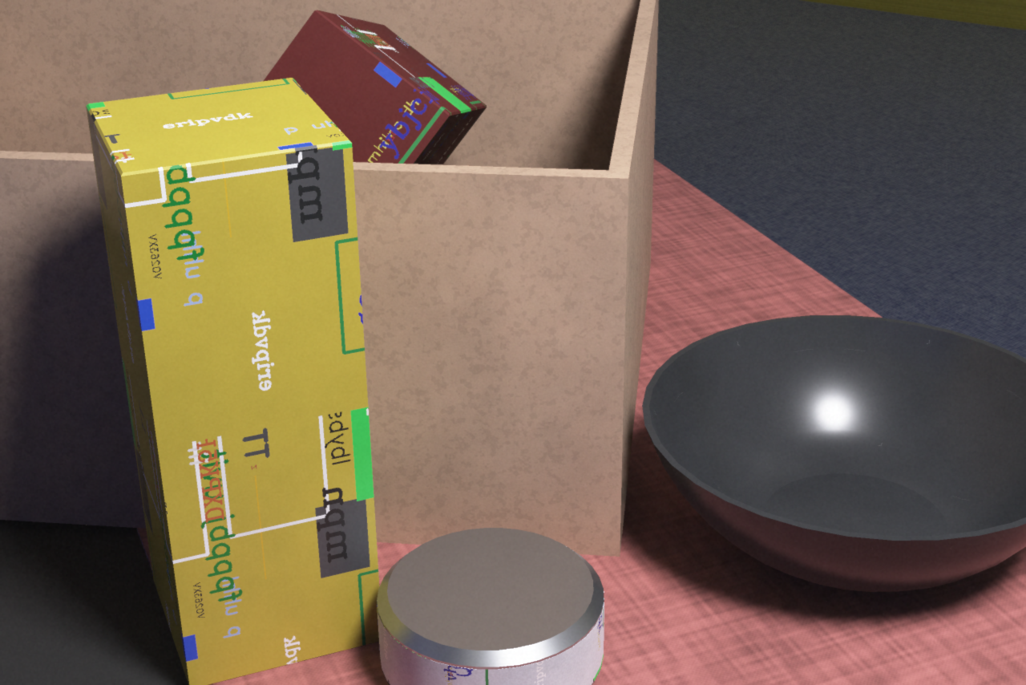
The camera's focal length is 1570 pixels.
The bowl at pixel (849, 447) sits 72.1 centimetres from the camera.
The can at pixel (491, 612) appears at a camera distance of 57.2 centimetres.
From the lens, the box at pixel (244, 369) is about 54.0 centimetres away.
